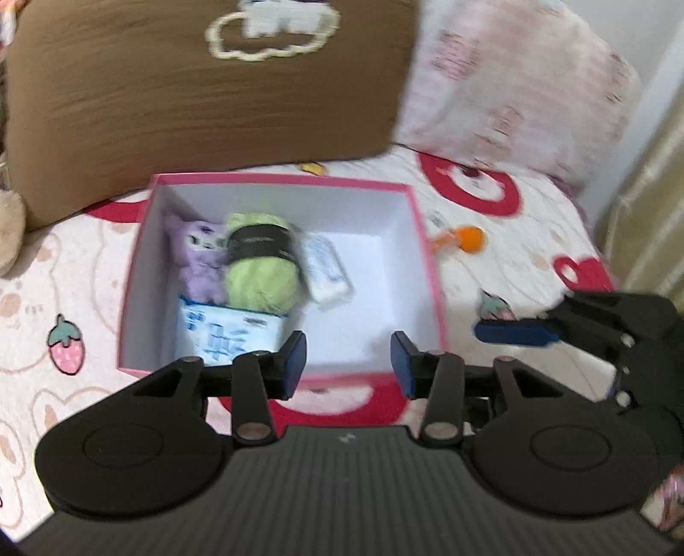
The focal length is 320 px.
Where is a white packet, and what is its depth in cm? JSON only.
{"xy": [327, 270], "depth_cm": 38.2}
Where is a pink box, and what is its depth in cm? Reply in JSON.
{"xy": [278, 201], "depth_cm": 35.9}
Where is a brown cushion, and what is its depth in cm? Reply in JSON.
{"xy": [193, 86], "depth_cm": 31.0}
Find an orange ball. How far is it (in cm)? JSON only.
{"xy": [468, 238], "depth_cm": 45.1}
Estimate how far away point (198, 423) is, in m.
0.059
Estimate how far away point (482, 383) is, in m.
0.087
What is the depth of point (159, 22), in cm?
23.9
